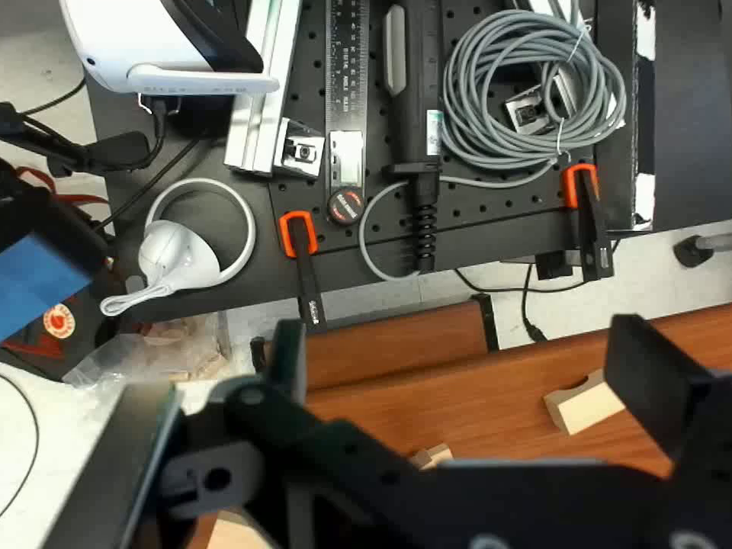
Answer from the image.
**I want to know how far the tabletop located at (500, 407) is from the camera. Roughly is fine.**
509 mm

**What distance separates point (459, 176) from the camera? Roughly is fine.**
519 mm

**What's the camera's distance to the arched block located at (584, 406)? Roughly is fine.**
489 mm

**Give the depth of point (651, 382) relative to the camera. Roughly is fine.**
138 mm

**How much further from the lens than point (374, 240) is point (672, 239)? Roughly is fine.**
860 mm

**Tell me the distance between the camera and point (239, 100). Roughly is fine.**
467 mm

